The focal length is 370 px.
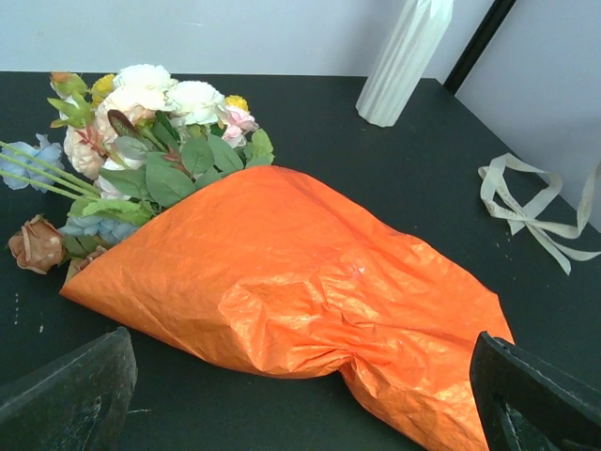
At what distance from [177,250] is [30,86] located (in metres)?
0.376

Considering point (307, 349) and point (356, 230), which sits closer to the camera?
point (307, 349)

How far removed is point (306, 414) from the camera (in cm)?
32.3

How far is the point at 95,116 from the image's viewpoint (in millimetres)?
336

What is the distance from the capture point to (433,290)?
36.6 cm

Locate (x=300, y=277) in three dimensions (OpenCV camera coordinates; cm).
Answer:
(-0.1, 4.2, 31.5)

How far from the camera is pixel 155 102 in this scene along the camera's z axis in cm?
33.1

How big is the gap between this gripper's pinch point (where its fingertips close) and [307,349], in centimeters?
21.7

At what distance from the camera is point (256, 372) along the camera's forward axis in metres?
0.300

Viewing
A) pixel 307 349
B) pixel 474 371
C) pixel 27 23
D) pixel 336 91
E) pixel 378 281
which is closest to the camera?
pixel 474 371

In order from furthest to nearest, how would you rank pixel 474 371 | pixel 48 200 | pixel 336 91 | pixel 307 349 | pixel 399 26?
1. pixel 336 91
2. pixel 399 26
3. pixel 48 200
4. pixel 307 349
5. pixel 474 371

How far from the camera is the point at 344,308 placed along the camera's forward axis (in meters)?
0.325

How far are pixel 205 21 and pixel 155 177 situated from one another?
1.212 ft

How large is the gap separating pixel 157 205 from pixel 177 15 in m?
0.359

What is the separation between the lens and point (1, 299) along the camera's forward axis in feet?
1.024

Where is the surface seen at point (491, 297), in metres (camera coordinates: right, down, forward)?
(0.187, 0.068, 0.361)

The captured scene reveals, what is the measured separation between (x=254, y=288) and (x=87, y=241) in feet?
0.539

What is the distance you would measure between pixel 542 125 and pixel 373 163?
17.13 inches

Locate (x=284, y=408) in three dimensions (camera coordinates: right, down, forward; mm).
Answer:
(-16, 157, 321)

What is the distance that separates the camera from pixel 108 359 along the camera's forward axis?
8.3cm

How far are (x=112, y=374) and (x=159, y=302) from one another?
219mm

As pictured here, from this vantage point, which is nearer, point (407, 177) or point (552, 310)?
point (552, 310)

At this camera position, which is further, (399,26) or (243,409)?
(399,26)

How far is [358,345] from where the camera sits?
311mm

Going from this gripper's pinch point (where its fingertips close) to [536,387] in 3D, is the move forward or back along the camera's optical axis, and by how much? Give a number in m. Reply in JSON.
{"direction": "back", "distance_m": 0.027}

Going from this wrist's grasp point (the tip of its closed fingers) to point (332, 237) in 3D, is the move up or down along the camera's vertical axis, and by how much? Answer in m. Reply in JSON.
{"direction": "up", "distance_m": 0.025}

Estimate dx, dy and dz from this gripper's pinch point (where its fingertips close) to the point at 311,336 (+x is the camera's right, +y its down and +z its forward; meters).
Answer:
(0.007, 0.058, 0.216)
